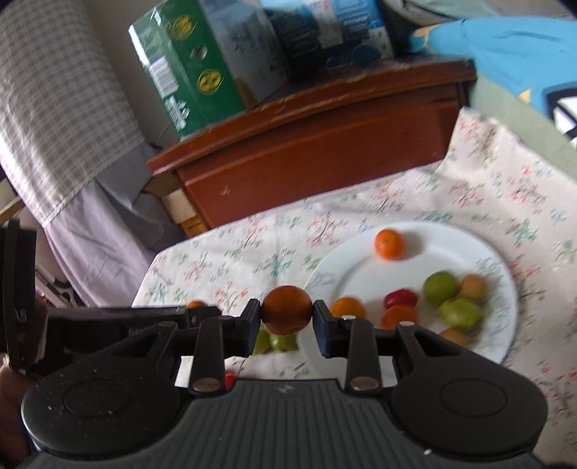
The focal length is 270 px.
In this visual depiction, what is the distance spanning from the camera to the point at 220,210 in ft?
1.383

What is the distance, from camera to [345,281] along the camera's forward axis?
10.48 inches

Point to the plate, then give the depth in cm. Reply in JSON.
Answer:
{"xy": [501, 324], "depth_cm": 15.4}

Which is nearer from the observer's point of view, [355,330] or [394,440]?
[394,440]

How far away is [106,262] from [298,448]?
2.202 ft

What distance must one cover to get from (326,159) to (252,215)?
14.6 cm

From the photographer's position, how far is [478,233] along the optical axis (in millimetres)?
235

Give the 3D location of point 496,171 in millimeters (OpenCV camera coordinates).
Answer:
(264, -89, 250)

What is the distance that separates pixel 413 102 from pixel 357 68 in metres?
0.142

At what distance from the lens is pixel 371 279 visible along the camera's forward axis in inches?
10.11

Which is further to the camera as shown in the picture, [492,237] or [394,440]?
[492,237]

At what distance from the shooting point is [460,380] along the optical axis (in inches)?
1.99

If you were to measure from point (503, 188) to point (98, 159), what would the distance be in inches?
28.49

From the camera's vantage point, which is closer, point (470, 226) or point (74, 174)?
point (470, 226)

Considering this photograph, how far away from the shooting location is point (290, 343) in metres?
0.227

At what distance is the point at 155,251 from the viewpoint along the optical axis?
1.952ft

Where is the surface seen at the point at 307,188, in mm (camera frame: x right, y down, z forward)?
(34, -79, 390)

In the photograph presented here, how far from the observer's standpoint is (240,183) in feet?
1.275
